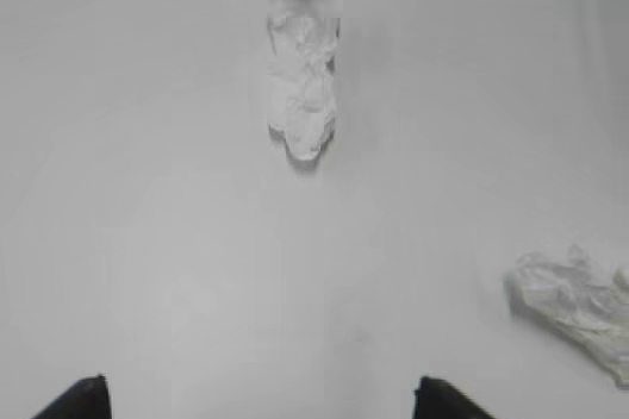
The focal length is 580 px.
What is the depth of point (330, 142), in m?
0.33
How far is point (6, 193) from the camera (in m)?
0.32
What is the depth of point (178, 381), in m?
0.29
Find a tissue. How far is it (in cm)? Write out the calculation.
Position in the image: (304, 25)
Edge pixels: (269, 80), (332, 80)
Size in pixels = 332 - 269 = 63 px
True size ≈ 3.5 cm
Depth = focal length × true size / size in pixels = 580 × 3.5 / 63 = 32.2 cm
